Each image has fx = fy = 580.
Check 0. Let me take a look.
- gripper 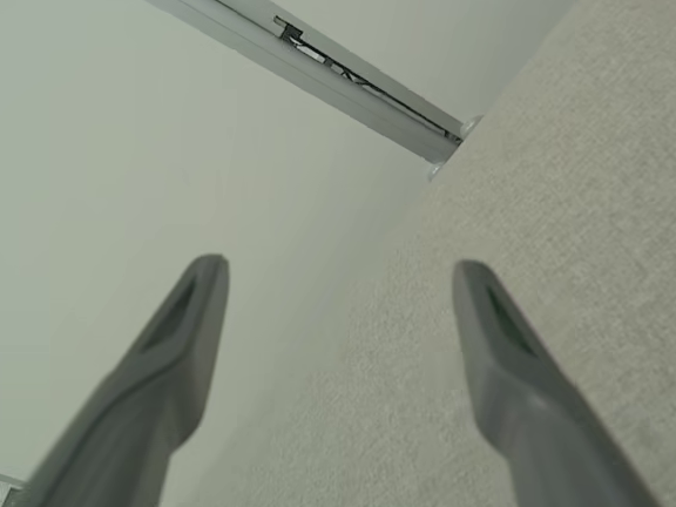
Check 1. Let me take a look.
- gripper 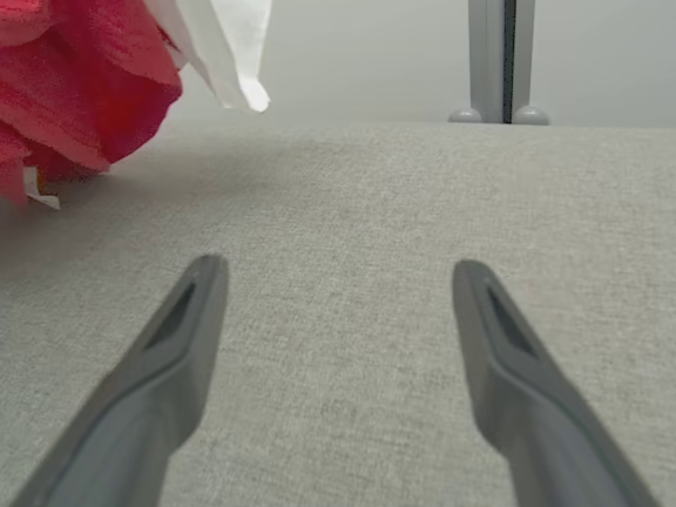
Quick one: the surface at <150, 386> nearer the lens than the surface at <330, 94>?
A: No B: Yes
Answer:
B
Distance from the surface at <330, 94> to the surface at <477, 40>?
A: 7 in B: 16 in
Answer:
A
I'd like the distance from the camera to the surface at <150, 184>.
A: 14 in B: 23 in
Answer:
A
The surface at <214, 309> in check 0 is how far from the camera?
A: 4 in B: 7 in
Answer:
A
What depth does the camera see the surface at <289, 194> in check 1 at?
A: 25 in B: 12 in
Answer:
B
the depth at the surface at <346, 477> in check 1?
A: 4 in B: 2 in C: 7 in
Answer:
C
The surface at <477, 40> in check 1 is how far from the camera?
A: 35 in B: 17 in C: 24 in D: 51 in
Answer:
C
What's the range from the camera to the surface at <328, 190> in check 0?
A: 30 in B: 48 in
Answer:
A
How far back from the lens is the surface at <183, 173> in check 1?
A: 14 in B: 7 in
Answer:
A
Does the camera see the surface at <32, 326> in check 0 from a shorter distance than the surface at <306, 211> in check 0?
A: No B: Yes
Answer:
A
